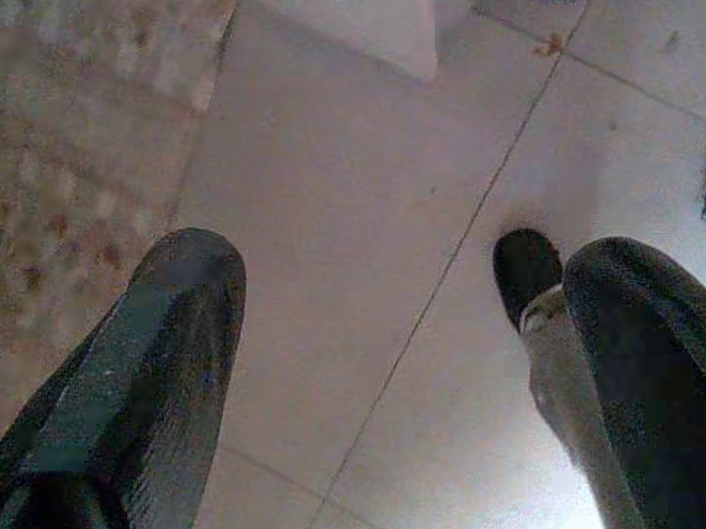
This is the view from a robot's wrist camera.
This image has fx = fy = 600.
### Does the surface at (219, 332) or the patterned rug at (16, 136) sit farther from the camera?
The patterned rug at (16, 136).

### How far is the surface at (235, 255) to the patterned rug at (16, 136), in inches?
27.5 in.

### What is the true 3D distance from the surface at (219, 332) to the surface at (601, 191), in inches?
22.7 in.

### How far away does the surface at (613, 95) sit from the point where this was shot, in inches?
22.4 in.

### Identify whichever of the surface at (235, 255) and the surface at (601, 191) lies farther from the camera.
The surface at (601, 191).

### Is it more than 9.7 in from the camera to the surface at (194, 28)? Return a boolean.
True

